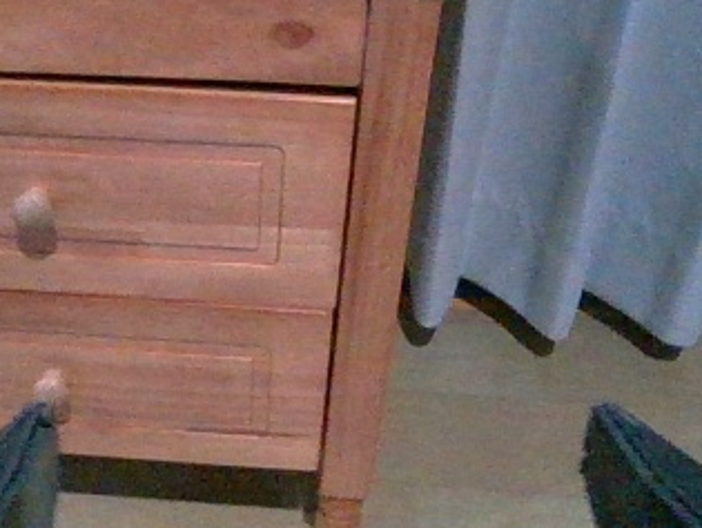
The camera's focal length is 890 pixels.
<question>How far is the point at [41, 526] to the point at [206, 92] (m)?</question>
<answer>roughly 0.429 m</answer>
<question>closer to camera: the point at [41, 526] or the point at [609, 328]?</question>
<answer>the point at [41, 526]</answer>
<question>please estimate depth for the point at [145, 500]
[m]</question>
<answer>roughly 0.779 m</answer>
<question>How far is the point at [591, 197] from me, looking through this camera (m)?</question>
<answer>roughly 0.897 m</answer>
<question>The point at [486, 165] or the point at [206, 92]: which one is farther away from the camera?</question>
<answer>the point at [486, 165]</answer>
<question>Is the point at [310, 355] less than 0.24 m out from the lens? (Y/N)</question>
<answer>N</answer>
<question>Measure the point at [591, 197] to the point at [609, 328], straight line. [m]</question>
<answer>roughly 0.222 m</answer>
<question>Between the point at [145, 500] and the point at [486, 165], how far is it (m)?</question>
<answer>roughly 0.472 m</answer>
